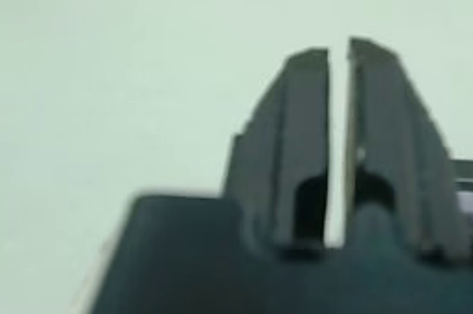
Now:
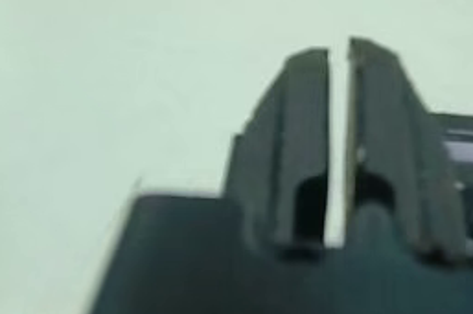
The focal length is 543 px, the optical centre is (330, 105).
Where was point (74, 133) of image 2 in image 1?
[33, 188]
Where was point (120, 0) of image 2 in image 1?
[82, 36]
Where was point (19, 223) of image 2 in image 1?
out of view
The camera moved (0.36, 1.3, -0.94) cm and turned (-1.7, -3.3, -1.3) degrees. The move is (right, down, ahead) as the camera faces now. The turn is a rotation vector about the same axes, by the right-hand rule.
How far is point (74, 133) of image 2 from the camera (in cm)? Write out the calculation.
In image 1: (33, 188)
Lens distortion: small
With the camera's turn undone = (33, 188) rotated by (1.7, 3.3, 1.3) degrees = (72, 163)
Disparity in y = 163 - 133 = 30 px
Pixels from centre = 163 - 105 = 58 px
Depth = (focal length × move down - pixels from centre × move ahead) / disparity = (543 × 1.3 - 58 × (-0.94)) / 30 = (705.9 - (-54.52)) / 30 = 760.42 / 30 = 25.3 cm
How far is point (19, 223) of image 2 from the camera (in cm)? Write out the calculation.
In image 1: out of view, so can't triangulate
Depth by eye ≈ 19.7 cm
